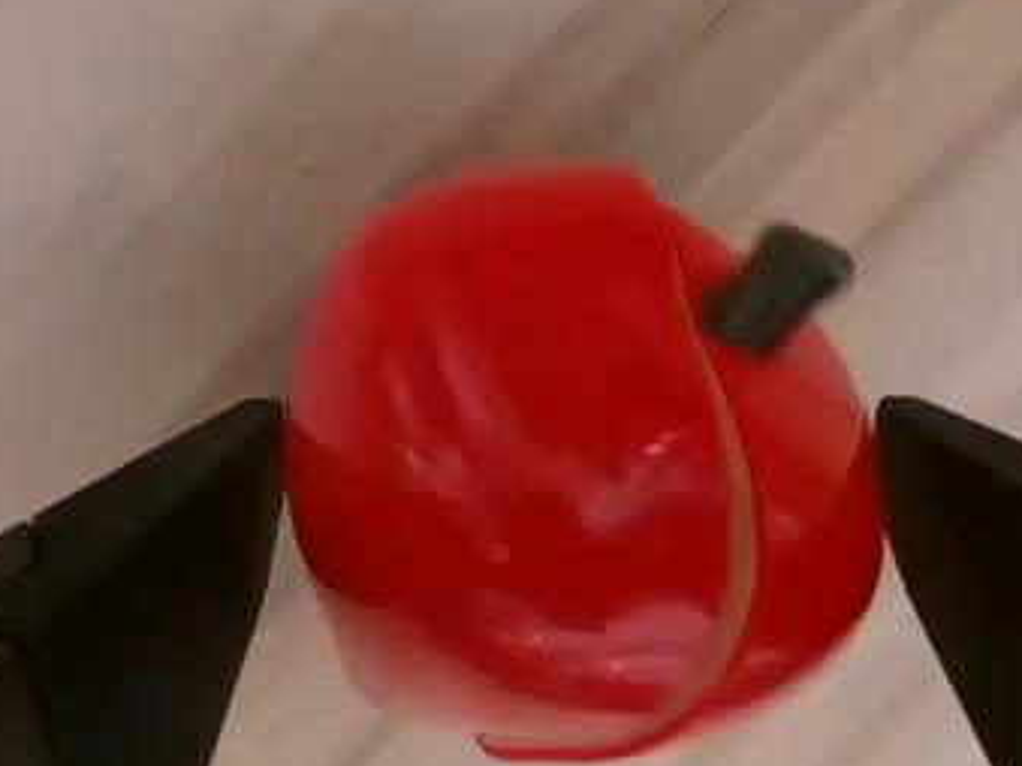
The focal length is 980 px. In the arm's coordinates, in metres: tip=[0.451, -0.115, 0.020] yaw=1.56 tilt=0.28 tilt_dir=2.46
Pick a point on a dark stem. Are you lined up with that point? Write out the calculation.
Dark stem: pixel (776, 288)
Where the gripper would land: (597, 437)
Gap right in the picture ≈ 0.013 m
Gap up in the picture ≈ 0.019 m
Picture right, in the arm's axes = (cos(yaw), sin(yaw)) = (cos(1.56), sin(1.56)) = (0.011, 1.000)
Picture up, in the arm's axes = (-sin(yaw), cos(yaw)) = (-1.000, 0.011)
Move = gap right × picture right + gap up × picture up = 0.013 × (0.011, 1.000) + 0.019 × (-1.000, 0.011) = (-0.019, 0.013) m
Goal = tip + move = (0.451, -0.115) + (-0.019, 0.013) = (0.432, -0.102) m
Distance to move = √((-0.019)² + 0.013²) = 0.023 m
Lined up (within 0.02 m)? 0.023 ≥ 0.02, so no
